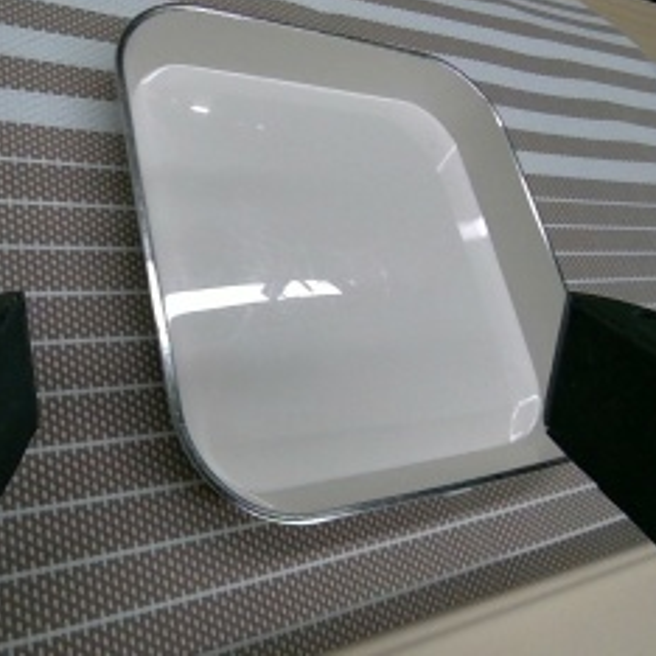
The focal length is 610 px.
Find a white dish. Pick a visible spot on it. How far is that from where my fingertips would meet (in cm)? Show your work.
Where the fingertips would meet: at (301, 360), depth: about 11.4 cm
White dish: at (360, 295), depth: about 19.1 cm
Forward = object depth - fingertip depth = 19.1 - 11.4 = 7.7 cm
Right of the fingertips: about 2.5 cm
Down from the fingertips: about -1.5 cm
Straight-line distance = sqrt(forward^2 + right^2 + down^2) = sqrt(7.7^2 + 2.5^2 + (-1.5)^2) = 8.2 cm
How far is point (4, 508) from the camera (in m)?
0.128
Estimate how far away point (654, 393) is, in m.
0.079
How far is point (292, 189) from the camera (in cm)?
19.5
